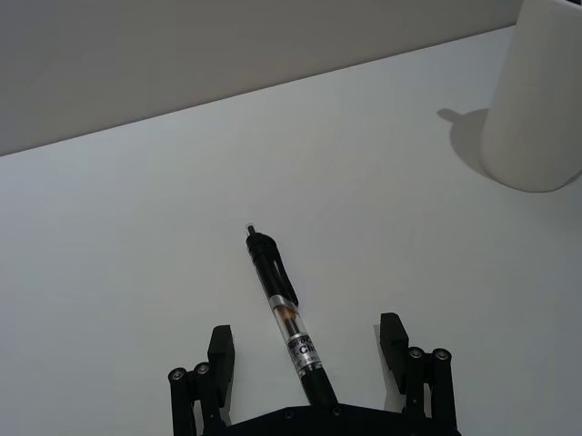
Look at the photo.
Find the depth of the surface at column 567, row 387. (Unit: millimetres) Answer in JSON.
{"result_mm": 164}

I want to know how far the surface at column 567, row 387 is from the surface at column 144, row 320. (Unit: millimetres) Answer in JSON.
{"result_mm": 209}

Report the point-to-point distance between the surface at column 37, row 337 and the surface at column 55, row 56. (Unit: millimetres) Answer in JSON.
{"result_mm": 192}

In this image, is the surface at column 540, row 213 over 500 millimeters away from the camera? Answer in JSON.
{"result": false}

Find which of the surface at column 135, row 408 and the surface at column 144, row 320 lies farther from the camera. Answer in JSON.
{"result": "surface at column 144, row 320"}

